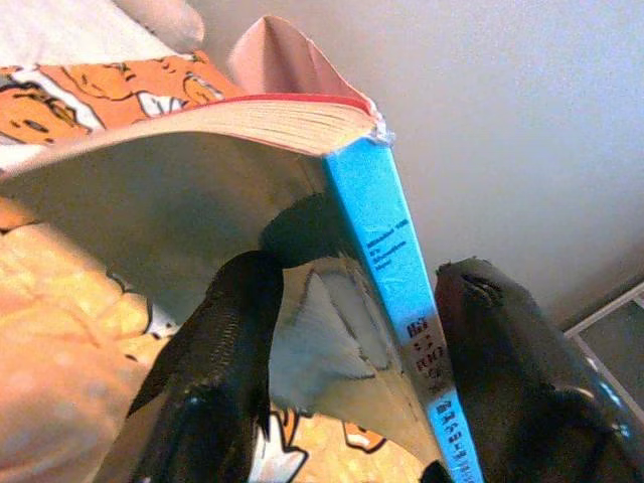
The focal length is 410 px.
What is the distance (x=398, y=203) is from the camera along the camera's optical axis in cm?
6.3

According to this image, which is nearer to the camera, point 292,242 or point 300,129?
point 300,129

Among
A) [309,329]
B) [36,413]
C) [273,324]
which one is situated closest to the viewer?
[273,324]

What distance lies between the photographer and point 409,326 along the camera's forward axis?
73 millimetres

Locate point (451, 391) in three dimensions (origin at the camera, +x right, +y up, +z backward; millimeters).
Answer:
(27, -31, -87)

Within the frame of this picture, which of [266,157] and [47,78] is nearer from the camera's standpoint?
[266,157]

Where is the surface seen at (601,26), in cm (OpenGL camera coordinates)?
(62.7, 49.4, -91.9)

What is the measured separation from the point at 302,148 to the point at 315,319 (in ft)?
0.215

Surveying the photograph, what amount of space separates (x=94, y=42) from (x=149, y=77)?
0.364 feet

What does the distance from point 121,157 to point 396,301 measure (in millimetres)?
59

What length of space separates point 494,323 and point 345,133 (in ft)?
0.138

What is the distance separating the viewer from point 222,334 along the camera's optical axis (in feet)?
0.219

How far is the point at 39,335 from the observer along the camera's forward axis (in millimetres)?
246

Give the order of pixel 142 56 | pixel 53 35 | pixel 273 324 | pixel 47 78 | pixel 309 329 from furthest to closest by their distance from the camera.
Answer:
pixel 142 56
pixel 53 35
pixel 47 78
pixel 309 329
pixel 273 324

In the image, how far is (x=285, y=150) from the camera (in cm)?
6.4

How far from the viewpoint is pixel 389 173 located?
0.060m

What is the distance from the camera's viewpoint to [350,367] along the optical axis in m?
0.131

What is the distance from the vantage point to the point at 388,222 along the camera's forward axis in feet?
0.209

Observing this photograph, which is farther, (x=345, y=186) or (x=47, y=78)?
(x=47, y=78)

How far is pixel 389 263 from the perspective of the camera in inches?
2.63

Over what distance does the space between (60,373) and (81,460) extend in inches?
2.28

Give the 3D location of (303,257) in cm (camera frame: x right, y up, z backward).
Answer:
(-0.5, -0.3, -9.1)
